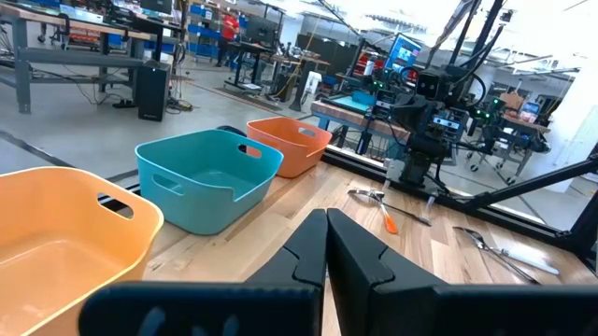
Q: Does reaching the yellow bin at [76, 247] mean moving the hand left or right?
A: left
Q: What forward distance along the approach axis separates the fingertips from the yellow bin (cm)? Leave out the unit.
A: 15.8
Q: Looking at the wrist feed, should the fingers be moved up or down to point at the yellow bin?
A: down
